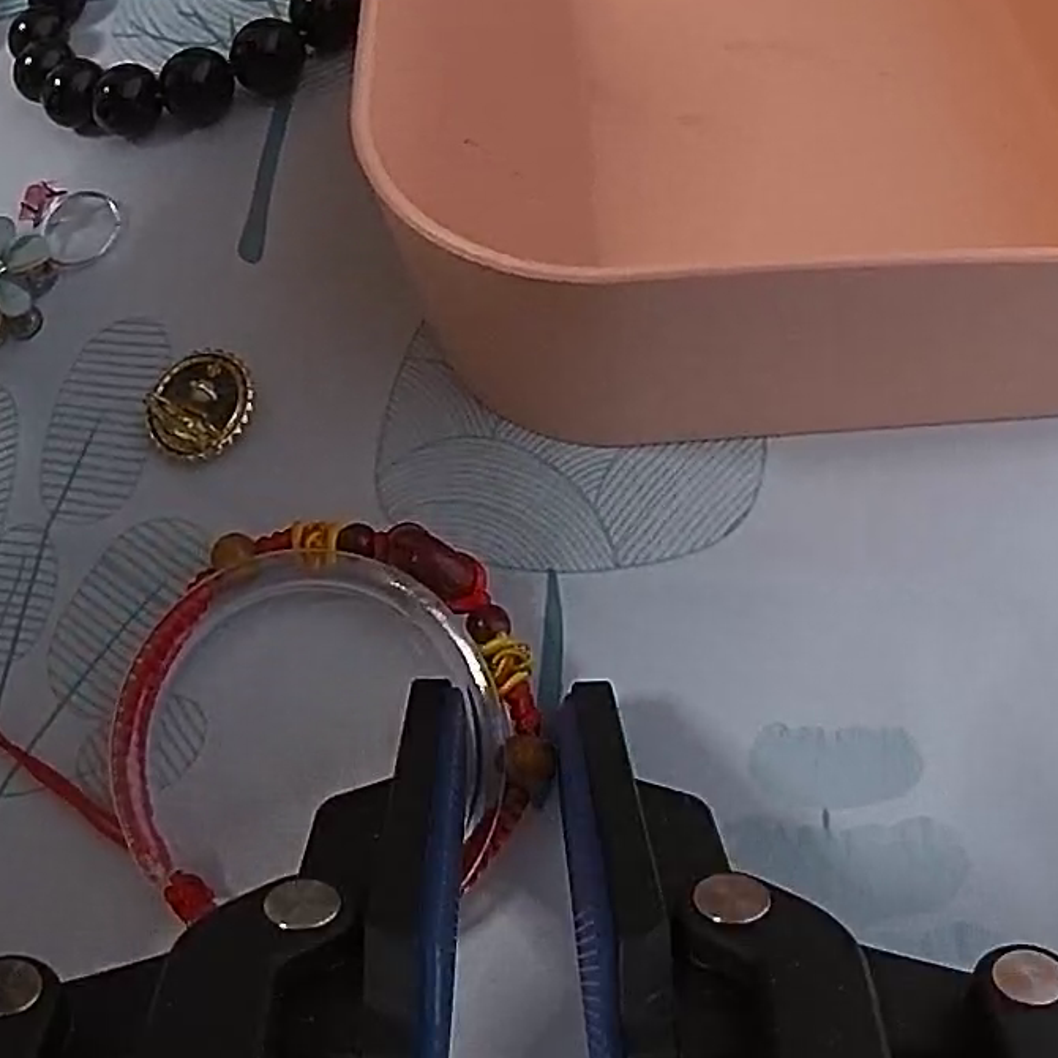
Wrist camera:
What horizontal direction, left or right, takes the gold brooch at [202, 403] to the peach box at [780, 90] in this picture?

right

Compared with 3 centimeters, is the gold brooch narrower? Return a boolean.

True

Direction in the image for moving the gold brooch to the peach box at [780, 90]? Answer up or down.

up

